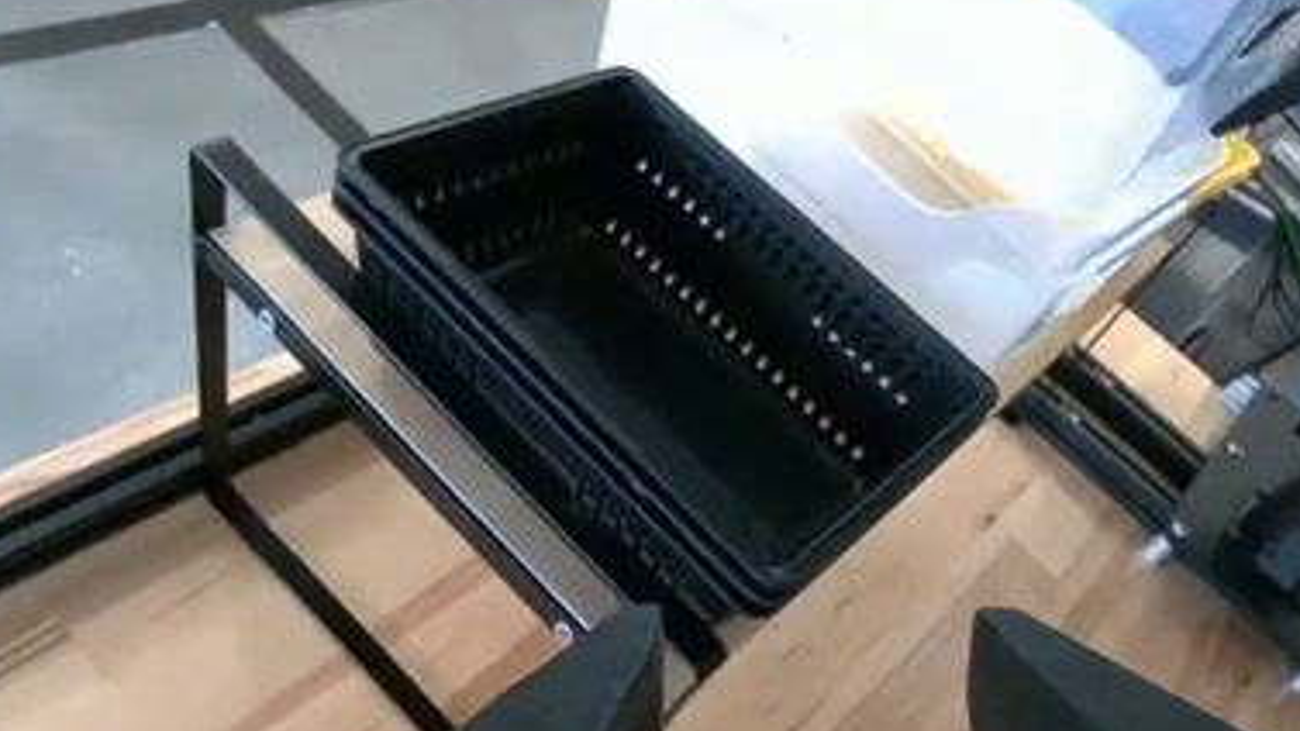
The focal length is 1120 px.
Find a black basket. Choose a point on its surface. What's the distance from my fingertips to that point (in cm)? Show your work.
Where the fingertips would meet: at (839, 664), depth ≈ 11.0 cm
Black basket: at (670, 332), depth ≈ 35.9 cm
Ahead = object depth - fingertip depth = 35.9 - 11.0 = 24.9 cm
Right of the fingertips ≈ -3.1 cm
Down from the fingertips ≈ -6.3 cm
Total distance = √(ahead² + right² + down²) = √(24.9² + (-3.1)² + (-6.3)²) = 25.9 cm
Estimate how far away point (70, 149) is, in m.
1.711
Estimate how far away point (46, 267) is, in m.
1.562
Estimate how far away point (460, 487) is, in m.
0.308
